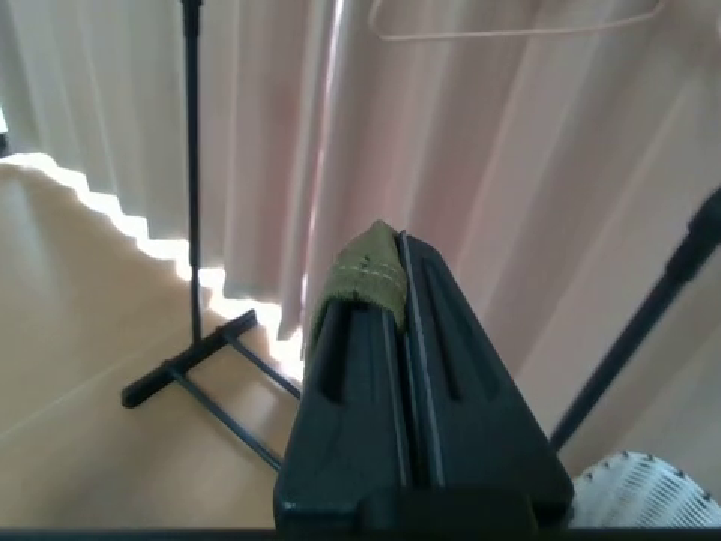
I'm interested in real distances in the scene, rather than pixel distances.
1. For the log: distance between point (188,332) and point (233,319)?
Close to 4.4 inches.
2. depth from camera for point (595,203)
Roughly 28.1 inches.
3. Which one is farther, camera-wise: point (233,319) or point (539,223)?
Point (233,319) is further away.
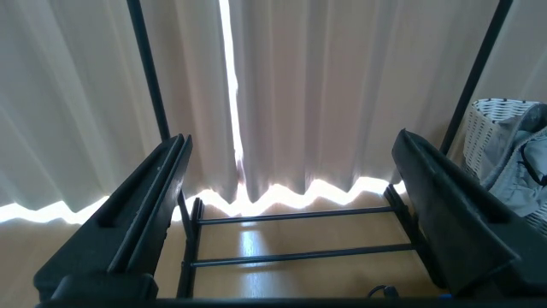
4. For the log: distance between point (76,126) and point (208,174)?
Close to 17.8 inches.
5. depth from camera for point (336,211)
Roughly 40.8 inches.
